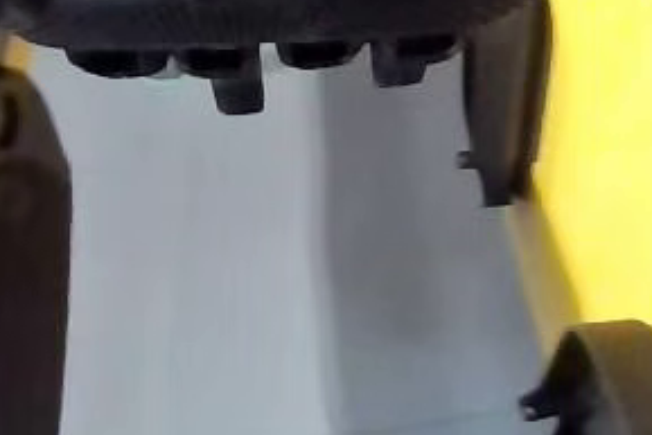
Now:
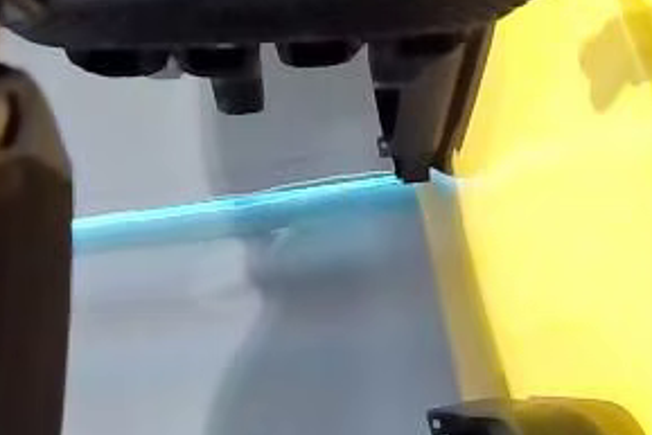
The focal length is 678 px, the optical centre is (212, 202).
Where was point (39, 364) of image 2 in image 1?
on the gripper
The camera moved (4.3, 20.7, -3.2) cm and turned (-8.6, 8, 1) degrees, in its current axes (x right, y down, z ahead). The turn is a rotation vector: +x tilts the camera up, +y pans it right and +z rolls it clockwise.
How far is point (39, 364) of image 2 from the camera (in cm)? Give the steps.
In image 1: it moves with the camera, so can't triangulate
Depth by eye: about 6.7 cm
